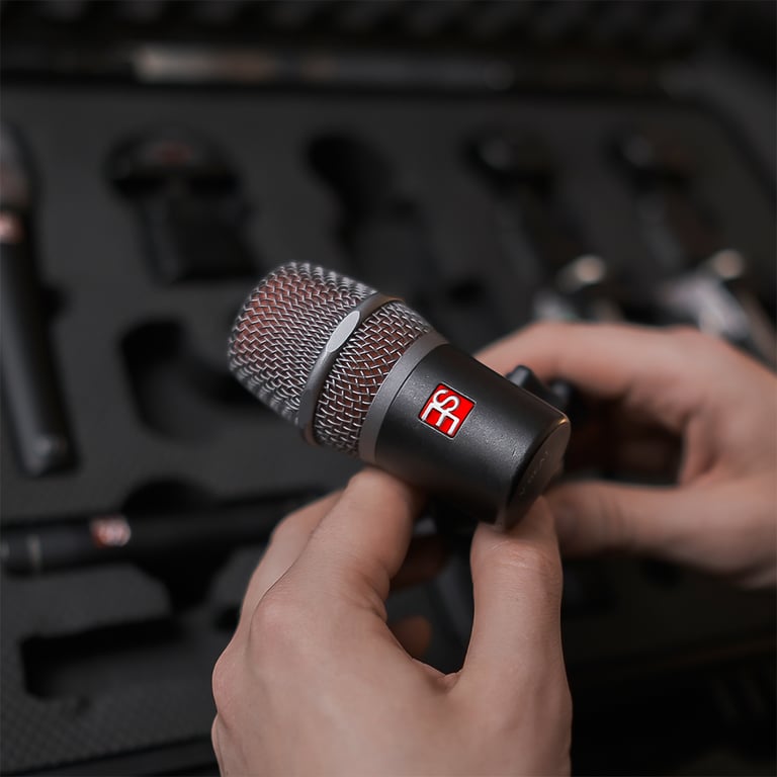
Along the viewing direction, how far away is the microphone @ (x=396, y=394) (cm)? about 41.5 cm
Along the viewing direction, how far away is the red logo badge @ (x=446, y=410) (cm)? about 41.3 cm
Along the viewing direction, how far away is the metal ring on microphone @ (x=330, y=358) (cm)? about 41.5 cm
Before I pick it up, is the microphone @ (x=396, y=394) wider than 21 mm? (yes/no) yes
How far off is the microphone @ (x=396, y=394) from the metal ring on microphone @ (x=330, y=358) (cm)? about 2.2 cm
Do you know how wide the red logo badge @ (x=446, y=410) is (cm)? about 1.5 cm
